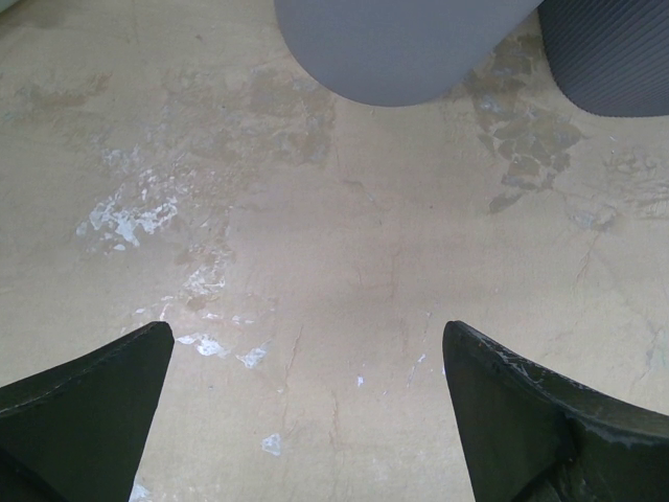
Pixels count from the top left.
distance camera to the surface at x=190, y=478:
0.344 m
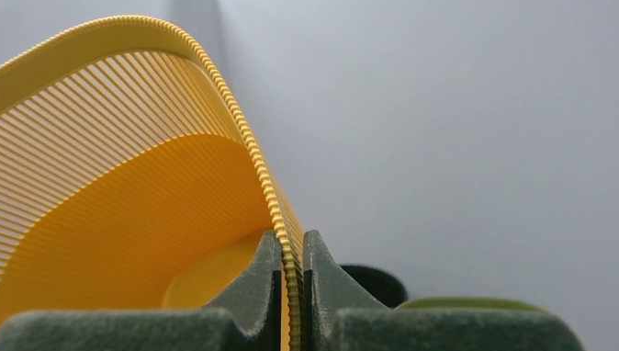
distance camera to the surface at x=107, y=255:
0.282 m
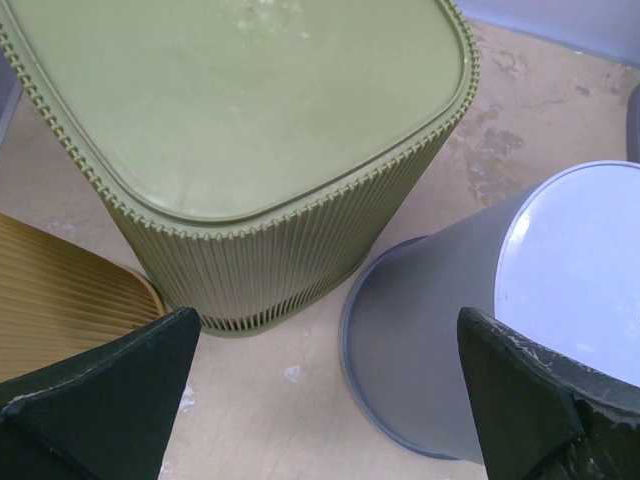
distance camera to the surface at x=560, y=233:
0.233 m
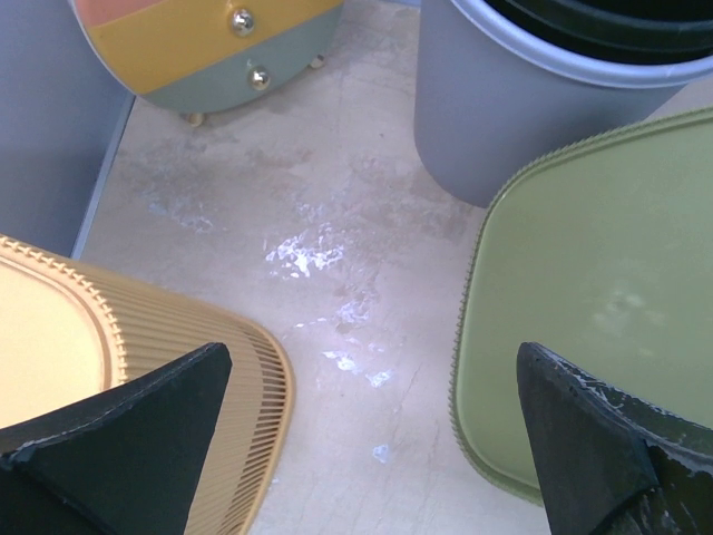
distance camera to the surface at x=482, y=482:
0.452 m
